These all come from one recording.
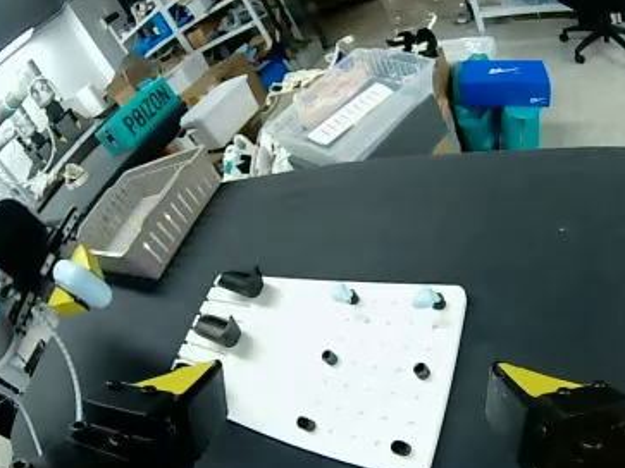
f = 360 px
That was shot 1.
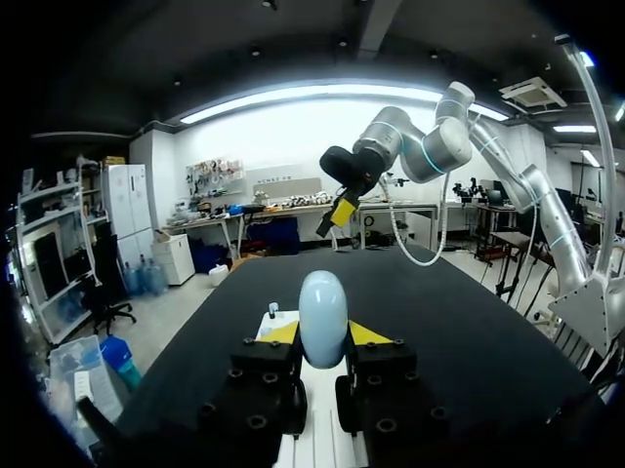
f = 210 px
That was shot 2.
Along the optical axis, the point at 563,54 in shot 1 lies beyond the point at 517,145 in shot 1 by 569 mm.
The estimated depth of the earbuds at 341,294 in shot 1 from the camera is 304 mm.
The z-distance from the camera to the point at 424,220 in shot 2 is 3025 mm.
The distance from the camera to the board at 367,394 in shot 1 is 258 mm.
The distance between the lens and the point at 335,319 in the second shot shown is 89 mm.
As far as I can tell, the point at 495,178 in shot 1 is 347 mm from the camera.
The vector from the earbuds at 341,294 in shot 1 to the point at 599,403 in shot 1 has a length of 251 mm.
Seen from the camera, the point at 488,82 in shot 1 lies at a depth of 1058 mm.
